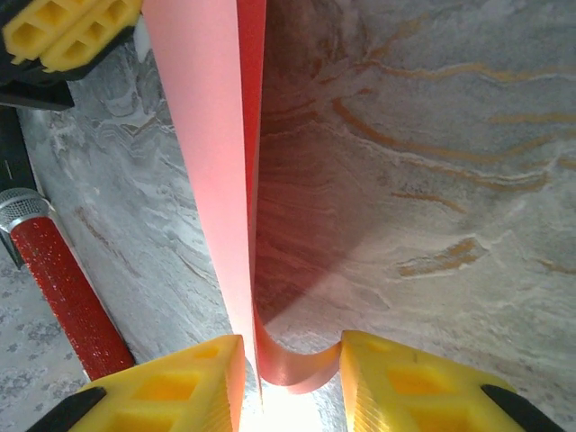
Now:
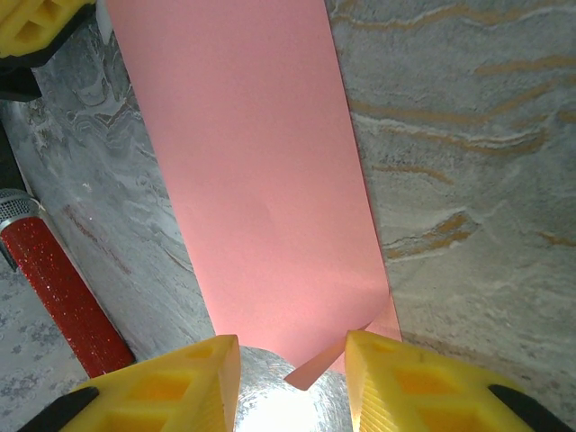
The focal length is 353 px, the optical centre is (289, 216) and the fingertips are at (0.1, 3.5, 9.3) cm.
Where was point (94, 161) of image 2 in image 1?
[115, 168]
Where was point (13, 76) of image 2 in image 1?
[53, 89]
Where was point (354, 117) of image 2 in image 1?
[378, 148]
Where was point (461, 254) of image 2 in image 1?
[469, 275]
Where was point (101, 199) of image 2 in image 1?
[117, 204]
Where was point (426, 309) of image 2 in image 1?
[434, 323]
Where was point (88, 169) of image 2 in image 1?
[107, 175]
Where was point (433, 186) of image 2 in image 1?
[447, 214]
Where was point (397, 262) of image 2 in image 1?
[409, 279]
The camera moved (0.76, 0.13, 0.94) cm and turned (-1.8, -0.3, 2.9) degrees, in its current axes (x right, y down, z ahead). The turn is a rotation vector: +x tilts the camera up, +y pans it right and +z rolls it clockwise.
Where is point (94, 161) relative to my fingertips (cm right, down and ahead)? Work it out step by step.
Same point in image 1: (115, 168)
Lens distortion: small
Without the rotation = (115, 168) rotated by (1.8, 0.3, -2.9) degrees = (114, 166)
Parallax in x = 114 − 94 = 20 px
Pixels from centre = 114 − 289 = -175 px
Depth = (focal length × move right − pixels from centre × move ahead) / parallax = (353 × 0.76 − (-175) × 0.94) / 20 = (268.28 − (-164.5)) / 20 = 432.78 / 20 = 21.6 cm
Right of the camera = (x − centre x) × depth / focal length = (94 − 289) × 21.6 / 353 = -11.9 cm
Down from the camera = (y − centre y) × depth / focal length = (161 − 216) × 21.6 / 353 = -3.4 cm
From the fingertips = (right, down, depth) − fingertips = (-11.9, -3.4, 21.6) − (0.1, 3.5, 9.3) = (-12.0, -6.9, 12.3) cm
Would the fingertips close on that exact spot? no
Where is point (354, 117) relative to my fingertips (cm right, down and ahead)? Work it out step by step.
Same point in image 1: (378, 148)
Lens distortion: small
Without the rotation = (378, 148) rotated by (1.8, 0.3, -2.9) degrees = (377, 132)
Parallax in x = 377 − 354 = 23 px
Pixels from centre = 377 − 289 = 88 px
Depth = (focal length × move right − pixels from centre × move ahead) / parallax = (353 × 0.76 − 88 × 0.94) / 23 = (268.28 − 82.72) / 23 = 185.56 / 23 = 8.1 cm
Right of the camera = (x − centre x) × depth / focal length = (354 − 289) × 8.1 / 353 = 1.5 cm
Down from the camera = (y − centre y) × depth / focal length = (117 − 216) × 8.1 / 353 = -2.3 cm
From the fingertips = (right, down, depth) − fingertips = (1.5, -2.3, 8.1) − (0.1, 3.5, 9.3) = (1.4, -5.8, -1.2) cm
Would the fingertips close on that exact spot? no
